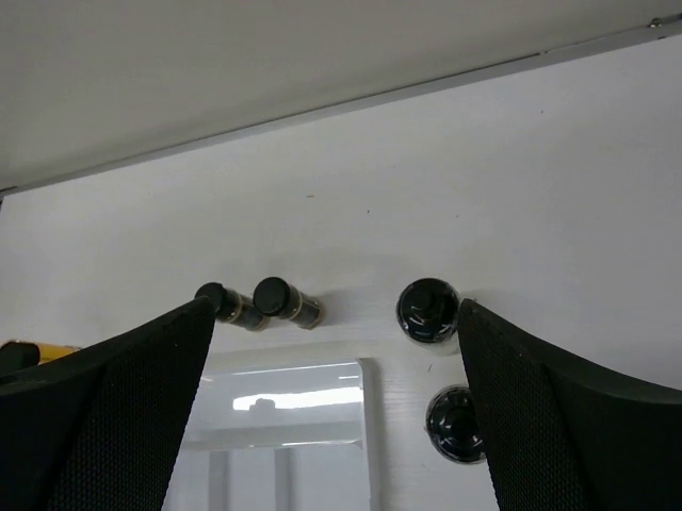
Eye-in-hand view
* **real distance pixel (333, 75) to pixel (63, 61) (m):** 0.323
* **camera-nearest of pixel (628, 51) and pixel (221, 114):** pixel (628, 51)
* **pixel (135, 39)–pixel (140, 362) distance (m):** 0.496
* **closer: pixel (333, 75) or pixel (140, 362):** pixel (140, 362)
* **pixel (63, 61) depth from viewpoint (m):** 0.492
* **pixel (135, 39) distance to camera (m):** 0.469
